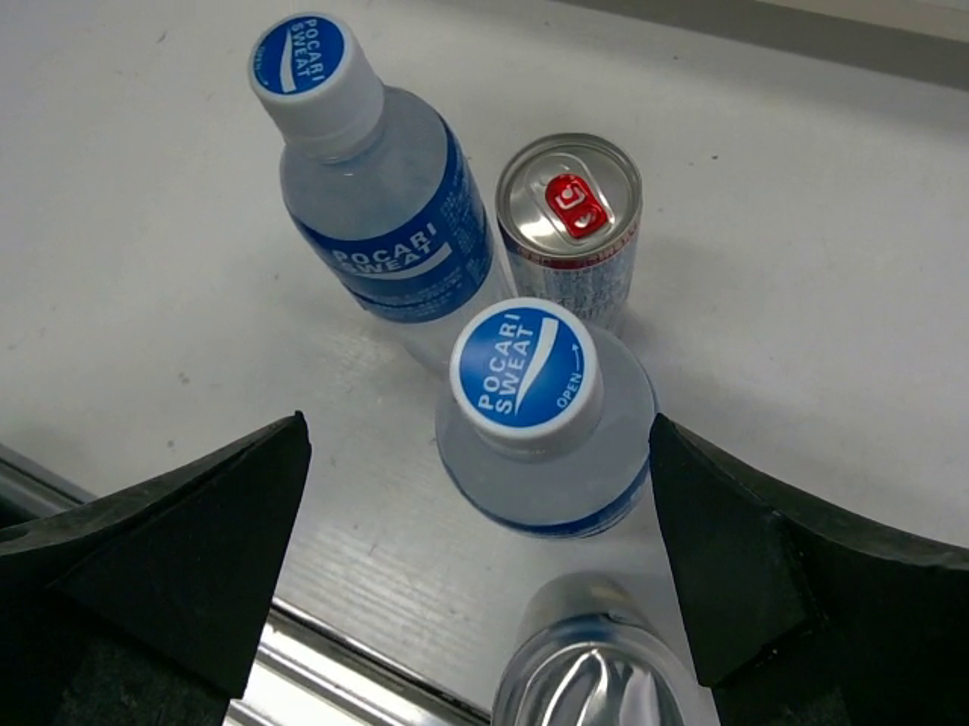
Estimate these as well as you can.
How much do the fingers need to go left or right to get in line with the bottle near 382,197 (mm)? left 29
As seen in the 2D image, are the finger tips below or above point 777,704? above
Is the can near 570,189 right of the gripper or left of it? right
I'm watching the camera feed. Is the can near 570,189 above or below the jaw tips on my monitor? above
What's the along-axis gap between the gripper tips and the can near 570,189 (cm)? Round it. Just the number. 10
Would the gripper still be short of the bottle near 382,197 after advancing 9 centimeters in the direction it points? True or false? false
